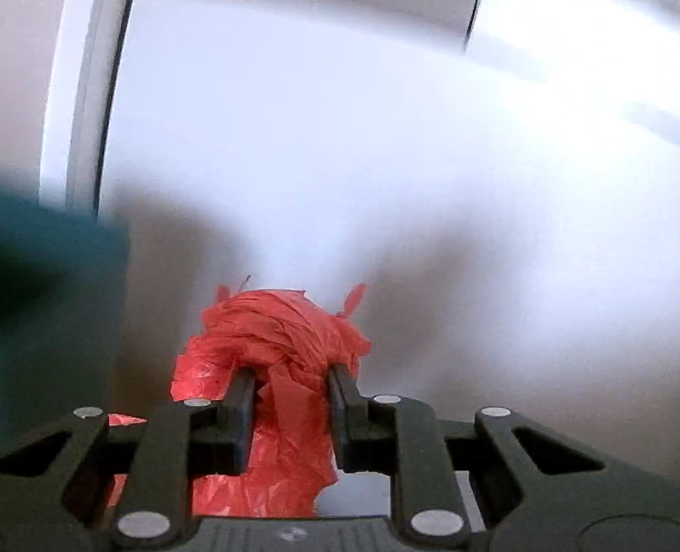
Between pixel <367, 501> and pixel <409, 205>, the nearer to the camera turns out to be pixel <409, 205>.
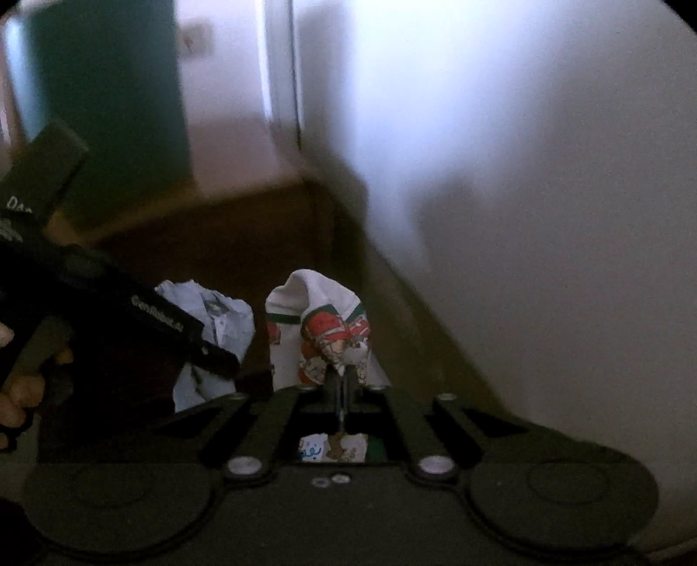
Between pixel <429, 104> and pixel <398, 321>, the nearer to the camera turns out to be pixel <429, 104>.
